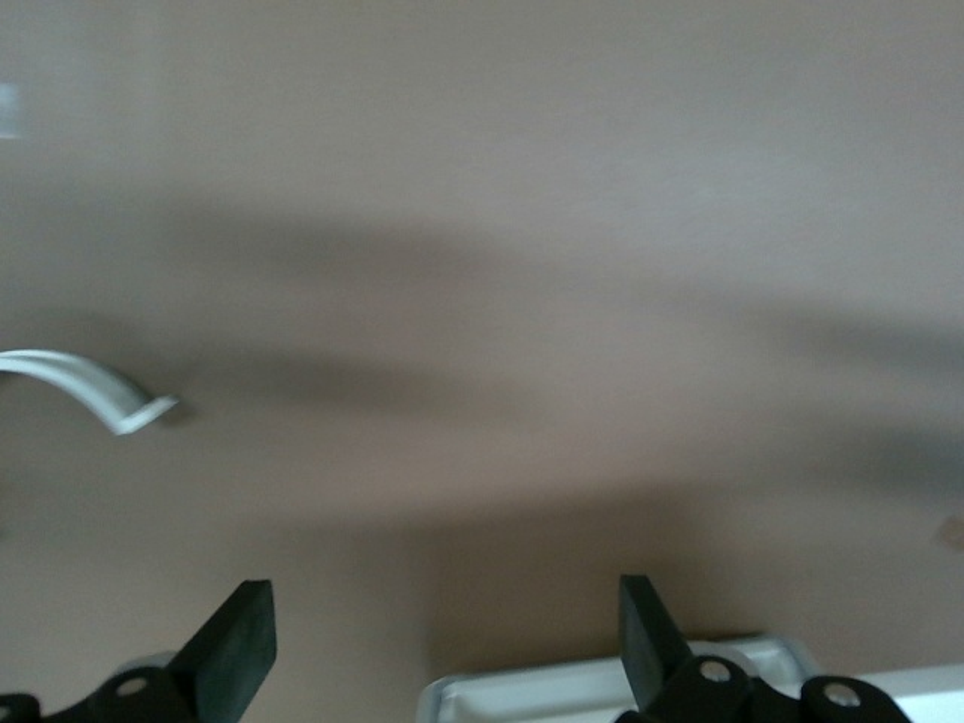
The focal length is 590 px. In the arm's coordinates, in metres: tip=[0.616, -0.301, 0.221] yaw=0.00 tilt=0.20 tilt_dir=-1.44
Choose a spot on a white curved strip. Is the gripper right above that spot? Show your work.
White curved strip: pixel (122, 405)
Where the gripper would land: (460, 363)
Gap right in the image: about -0.217 m
Gap up in the image: about -0.019 m
Image right, in the arm's axes = (cos(yaw), sin(yaw)) = (cos(0.00), sin(0.00)) = (1.000, 0.000)
Image up, in the arm's axes = (-sin(yaw), cos(yaw)) = (0.000, 1.000)
Move = gap right * image right + gap up * image up = -0.217 * (1.000, 0.000) + (-0.019) * (0.000, 1.000) = (-0.217, -0.019) m
New position = tip + move = (0.616, -0.301) + (-0.217, -0.019) = (0.399, -0.320) m
Length of the move = sqrt((-0.217)^2 + (-0.019)^2) = 0.218 m
Lined up (within 0.02 m)? 0.218 >= 0.02, so no
